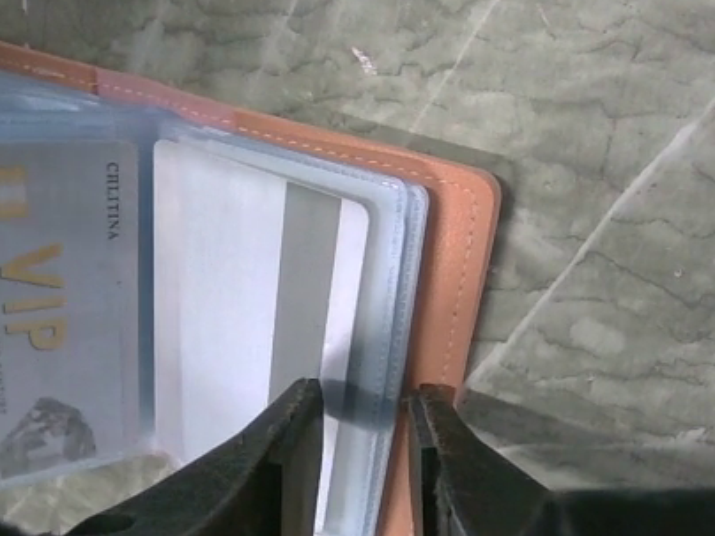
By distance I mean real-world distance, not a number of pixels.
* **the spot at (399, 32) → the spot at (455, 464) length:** 3 inches
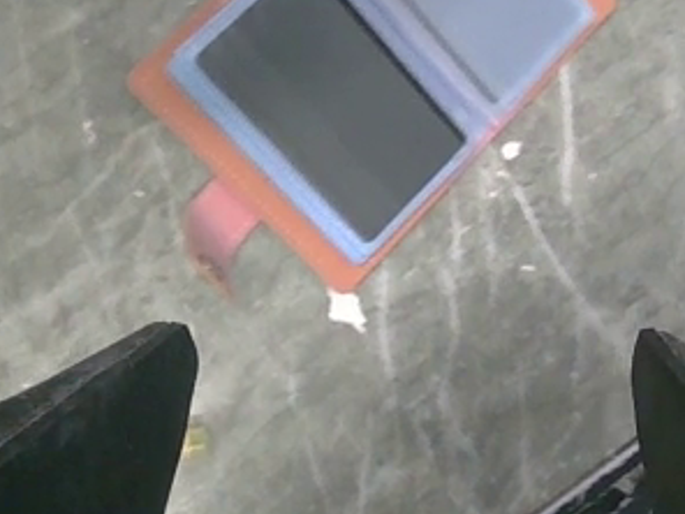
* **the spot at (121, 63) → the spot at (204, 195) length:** 2 inches
